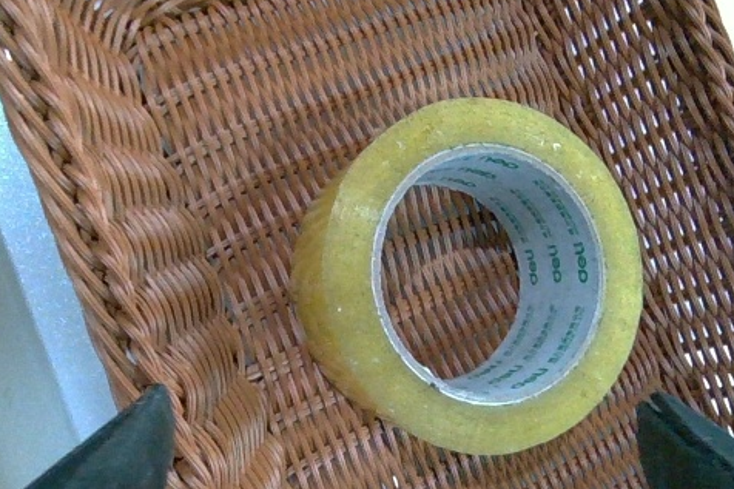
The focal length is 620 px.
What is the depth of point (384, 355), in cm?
17.6
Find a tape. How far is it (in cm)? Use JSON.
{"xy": [503, 153], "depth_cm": 19.8}
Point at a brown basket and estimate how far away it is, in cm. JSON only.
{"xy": [198, 60], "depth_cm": 23.2}
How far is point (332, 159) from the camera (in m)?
0.247
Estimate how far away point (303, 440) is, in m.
0.229
